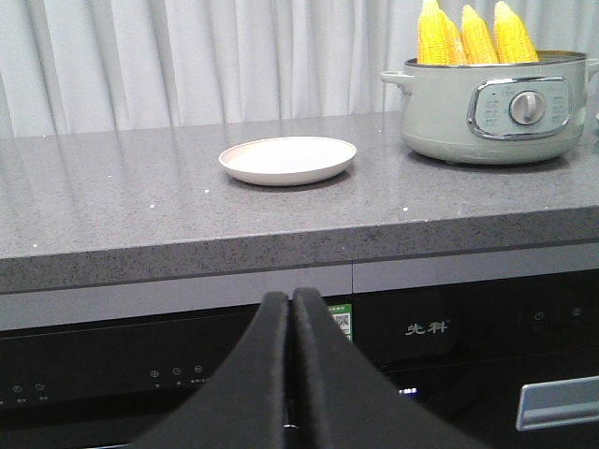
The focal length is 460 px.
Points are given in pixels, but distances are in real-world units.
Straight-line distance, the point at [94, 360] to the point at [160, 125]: 659 mm.
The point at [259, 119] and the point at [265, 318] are 1007 mm apart.
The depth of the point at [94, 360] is 520 mm.
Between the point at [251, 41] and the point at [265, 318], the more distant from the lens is the point at [251, 41].
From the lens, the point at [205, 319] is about 516 mm away.
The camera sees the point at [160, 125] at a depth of 1071 mm.
